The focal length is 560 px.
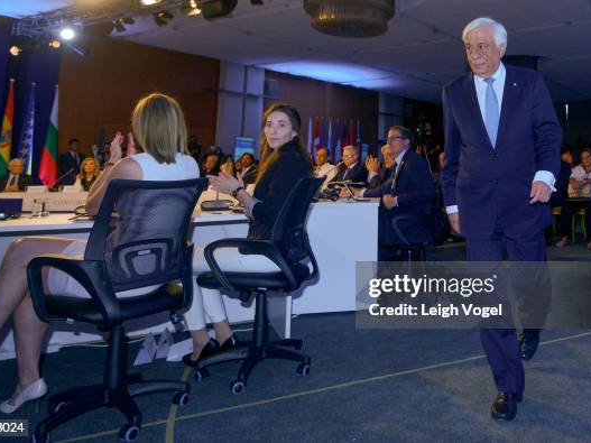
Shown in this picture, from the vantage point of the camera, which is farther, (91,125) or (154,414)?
(91,125)

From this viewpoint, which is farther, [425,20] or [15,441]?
[425,20]

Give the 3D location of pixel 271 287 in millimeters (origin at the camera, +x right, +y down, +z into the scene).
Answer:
(-108, 302, 2545)

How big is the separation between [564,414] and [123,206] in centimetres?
184

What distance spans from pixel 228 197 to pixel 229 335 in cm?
138

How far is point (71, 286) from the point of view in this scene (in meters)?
1.98

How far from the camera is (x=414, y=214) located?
3.70 metres

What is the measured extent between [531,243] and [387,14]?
4590 mm

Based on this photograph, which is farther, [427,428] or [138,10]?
[138,10]

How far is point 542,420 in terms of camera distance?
2118mm

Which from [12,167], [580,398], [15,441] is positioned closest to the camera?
[15,441]

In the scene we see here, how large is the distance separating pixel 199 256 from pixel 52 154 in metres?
6.99

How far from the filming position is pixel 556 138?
2077 mm

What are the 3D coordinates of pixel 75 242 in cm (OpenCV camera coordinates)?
(-88, 9, 222)

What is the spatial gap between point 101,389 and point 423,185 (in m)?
2.46

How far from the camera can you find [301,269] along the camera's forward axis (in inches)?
105

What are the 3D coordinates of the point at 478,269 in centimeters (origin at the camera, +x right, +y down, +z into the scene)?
(76, 20, 233)

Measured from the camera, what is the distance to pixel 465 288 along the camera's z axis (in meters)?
4.33

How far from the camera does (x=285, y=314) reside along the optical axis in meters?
3.34

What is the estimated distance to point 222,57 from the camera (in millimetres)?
10683

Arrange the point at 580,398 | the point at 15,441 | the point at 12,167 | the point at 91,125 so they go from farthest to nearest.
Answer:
the point at 91,125, the point at 12,167, the point at 580,398, the point at 15,441

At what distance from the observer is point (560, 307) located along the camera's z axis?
4064 millimetres

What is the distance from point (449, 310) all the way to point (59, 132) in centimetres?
754
